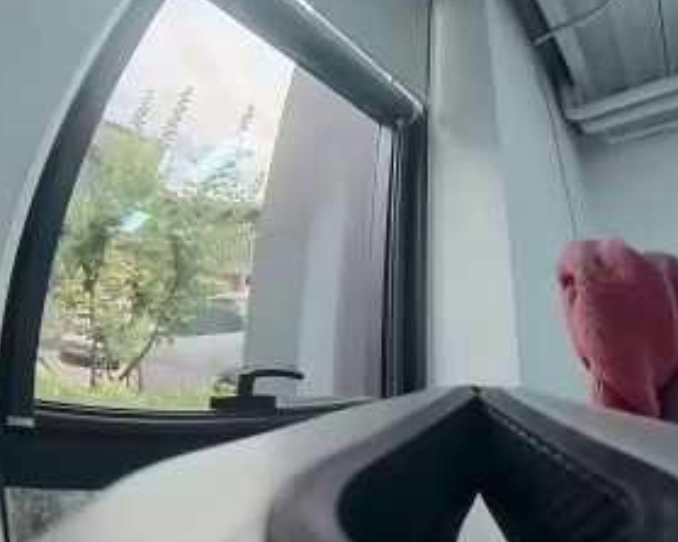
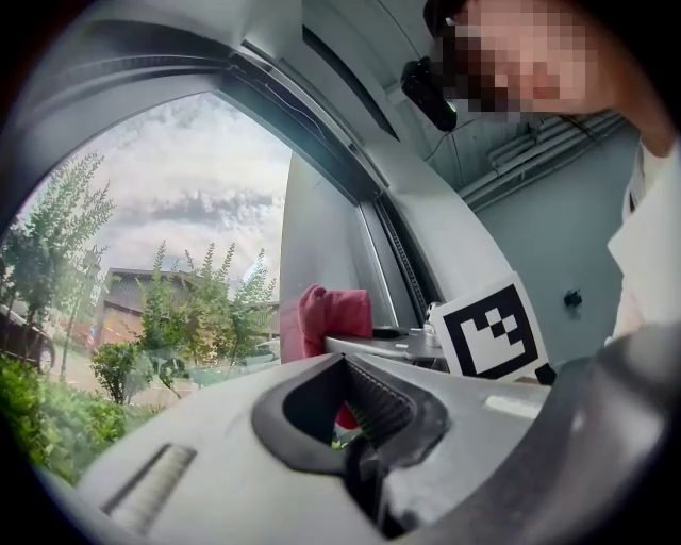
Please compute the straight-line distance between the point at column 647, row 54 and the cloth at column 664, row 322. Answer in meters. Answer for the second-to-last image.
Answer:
Around 2.44 meters.
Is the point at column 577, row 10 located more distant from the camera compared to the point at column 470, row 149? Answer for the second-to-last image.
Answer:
Yes.
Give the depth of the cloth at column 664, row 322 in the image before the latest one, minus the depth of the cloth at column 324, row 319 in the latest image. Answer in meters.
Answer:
-0.09 meters.
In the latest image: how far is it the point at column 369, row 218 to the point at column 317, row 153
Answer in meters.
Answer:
Around 0.29 meters.
